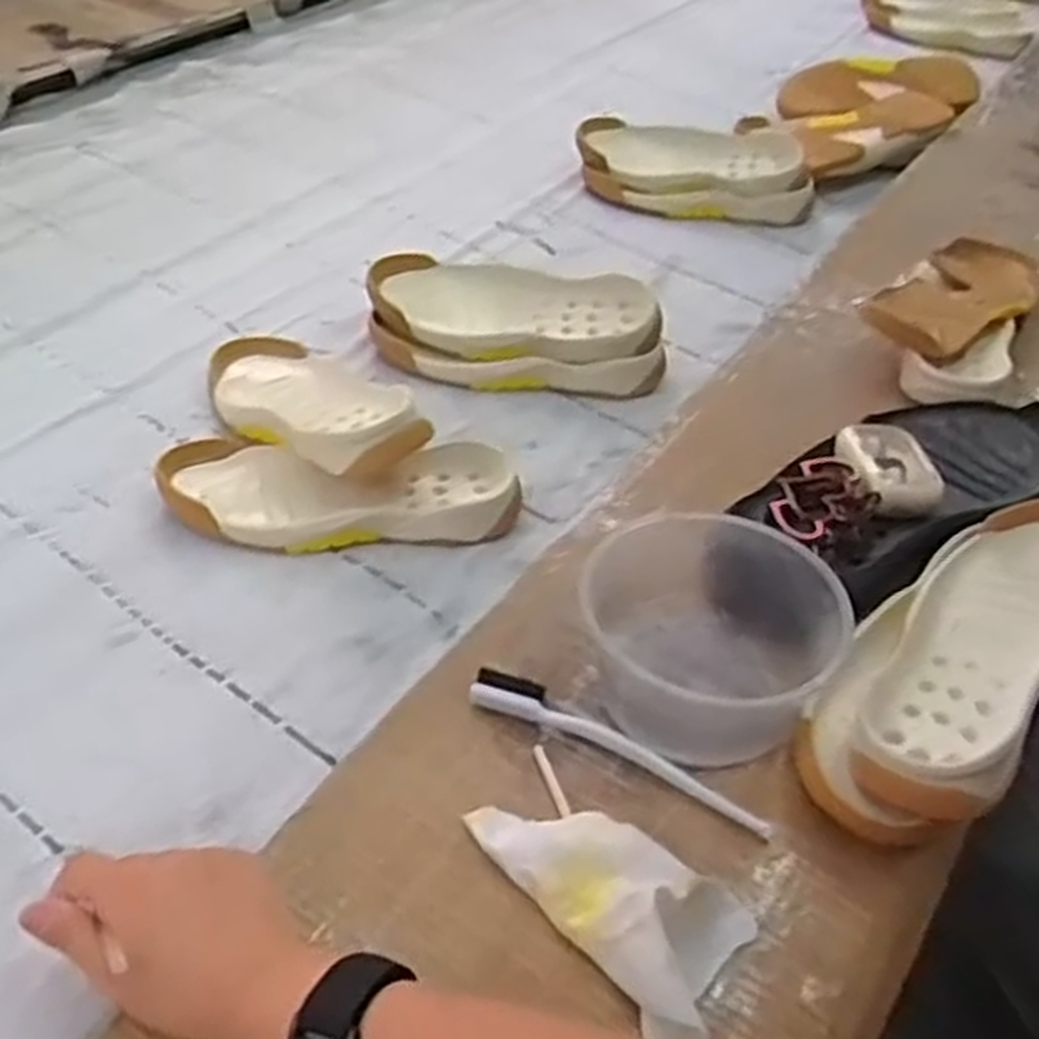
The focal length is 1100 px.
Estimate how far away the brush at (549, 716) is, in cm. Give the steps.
Edge pixels: (470, 685), (771, 825)
Physical span parallel to the image plane ≈ 17.1 cm
Apparent span = sqrt((771 - 470)^2 + (825 - 685)^2) = 332 px
Depth = focal length * physical span / apparent span = 1100 * 17.1 / 332 = 56.7 cm
